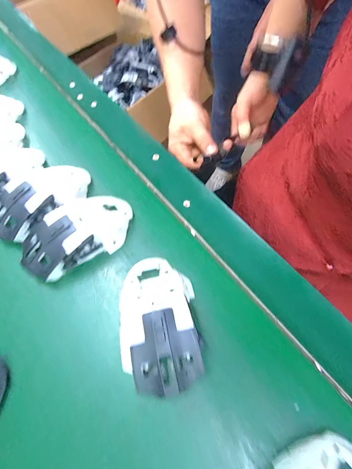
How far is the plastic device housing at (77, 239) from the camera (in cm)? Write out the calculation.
Endpoints: (20, 262), (131, 207)
Actual size ~ 12.8 cm
Size in pixels = sqrt((131 - 20)**2 + (262 - 207)**2) = 124 px
Focal length ~ 240 px
Depth = focal length * actual size / size in pixels = 240 * 12.8 / 124 = 24.8 cm
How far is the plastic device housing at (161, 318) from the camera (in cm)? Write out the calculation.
Endpoints: (148, 258), (167, 397)
Actual size ~ 12.0 cm
Size in pixels = sqrt((167 - 148)**2 + (397 - 258)**2) = 140 px
Depth = focal length * actual size / size in pixels = 240 * 12.0 / 140 = 20.6 cm
